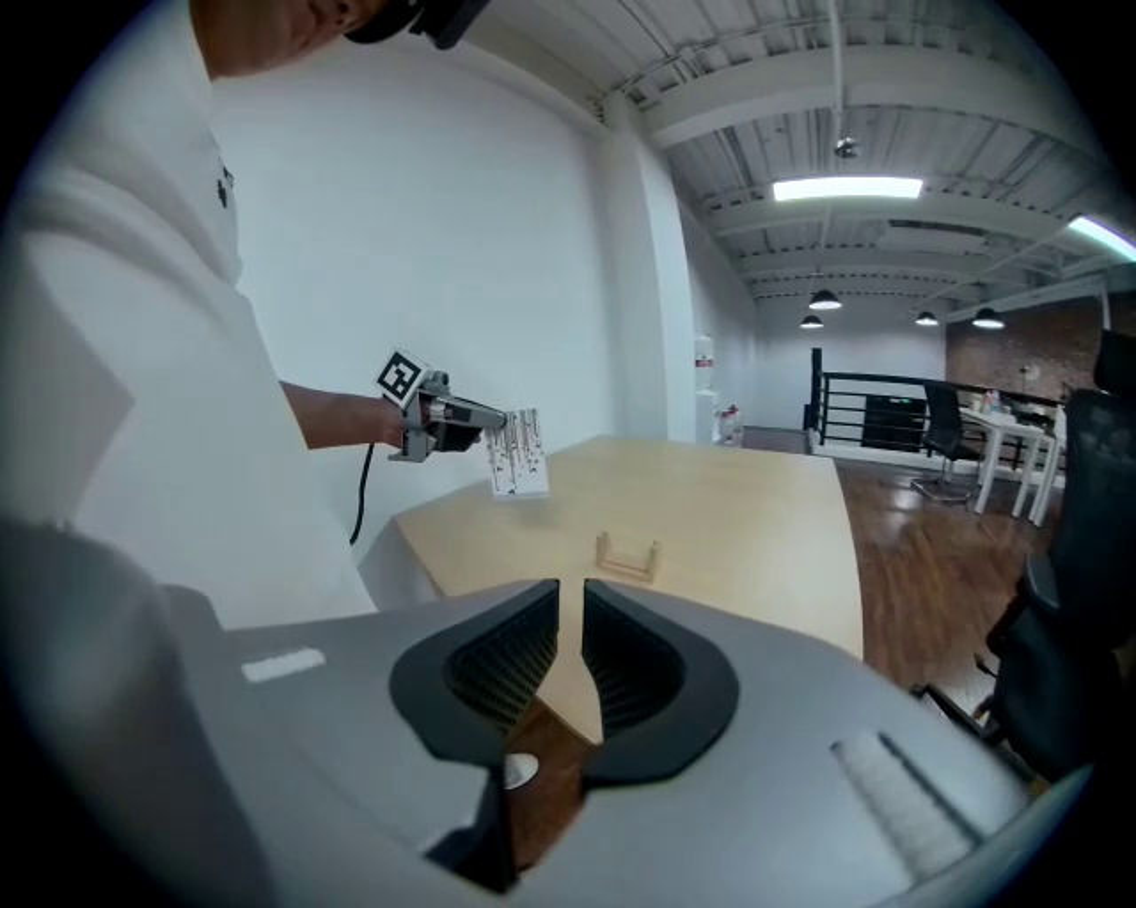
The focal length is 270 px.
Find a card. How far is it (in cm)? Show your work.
Pixel: (519, 469)
Endpoints: (509, 413), (522, 498)
Apparent span = sqrt((522 - 509)^2 + (498 - 413)^2) = 86 px
Physical span: about 12.7 cm
Distance from the camera = focal length * physical span / apparent span = 270 * 12.7 / 86 = 39.9 cm
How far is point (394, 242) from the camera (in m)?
0.572
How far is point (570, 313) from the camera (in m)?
1.110
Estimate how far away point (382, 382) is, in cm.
31.9
